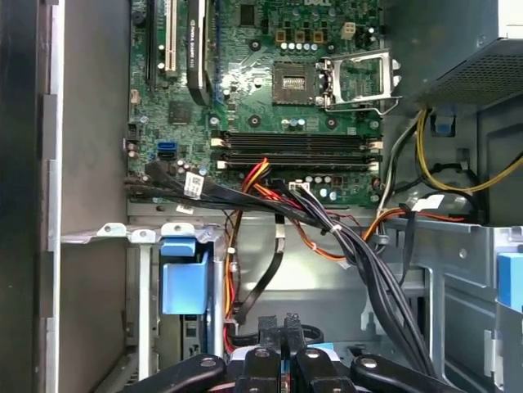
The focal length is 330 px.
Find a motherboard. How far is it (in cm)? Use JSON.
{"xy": [237, 79], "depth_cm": 31.2}
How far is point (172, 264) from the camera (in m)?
0.169
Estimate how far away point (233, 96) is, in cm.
31.3
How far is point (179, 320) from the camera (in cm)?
17.3
